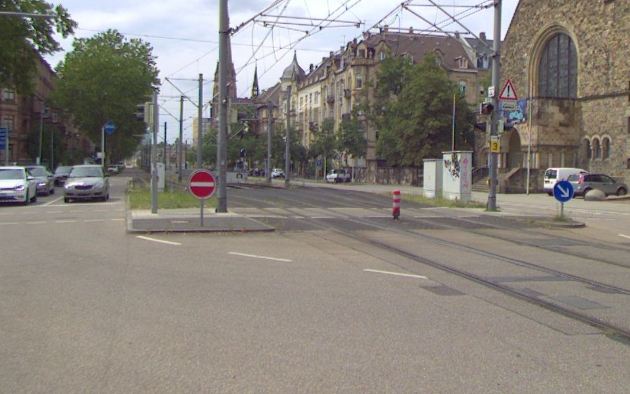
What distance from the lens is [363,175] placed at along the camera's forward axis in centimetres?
7569

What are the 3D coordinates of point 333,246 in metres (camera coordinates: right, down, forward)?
(0.34, 0.87, 12.22)

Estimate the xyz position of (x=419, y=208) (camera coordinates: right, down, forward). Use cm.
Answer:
(369, 38, 2374)

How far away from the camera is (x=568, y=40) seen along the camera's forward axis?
51.6 m

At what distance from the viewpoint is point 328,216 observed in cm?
1907

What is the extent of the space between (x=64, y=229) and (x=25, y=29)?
30019 millimetres

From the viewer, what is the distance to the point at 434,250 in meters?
11.8

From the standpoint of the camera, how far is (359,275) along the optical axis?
8.96 m

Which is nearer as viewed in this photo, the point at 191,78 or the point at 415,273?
the point at 415,273

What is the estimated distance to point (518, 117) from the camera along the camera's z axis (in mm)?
50601

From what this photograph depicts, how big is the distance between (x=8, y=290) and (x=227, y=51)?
12994 mm

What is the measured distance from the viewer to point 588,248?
12.4 metres

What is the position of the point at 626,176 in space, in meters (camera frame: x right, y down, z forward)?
(20.89, -1.36, 44.73)

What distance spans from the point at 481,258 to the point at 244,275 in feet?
13.0

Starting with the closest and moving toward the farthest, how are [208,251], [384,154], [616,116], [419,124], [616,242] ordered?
[208,251] < [616,242] < [616,116] < [419,124] < [384,154]

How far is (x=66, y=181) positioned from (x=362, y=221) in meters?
14.5

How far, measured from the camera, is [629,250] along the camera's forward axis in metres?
12.2

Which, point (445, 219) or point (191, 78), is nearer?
point (445, 219)

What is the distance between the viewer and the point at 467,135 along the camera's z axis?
255ft

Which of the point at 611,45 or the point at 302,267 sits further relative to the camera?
the point at 611,45

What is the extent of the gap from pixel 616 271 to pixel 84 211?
1576 cm

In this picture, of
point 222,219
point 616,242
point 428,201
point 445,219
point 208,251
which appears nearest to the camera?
point 208,251

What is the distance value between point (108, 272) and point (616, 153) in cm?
4323
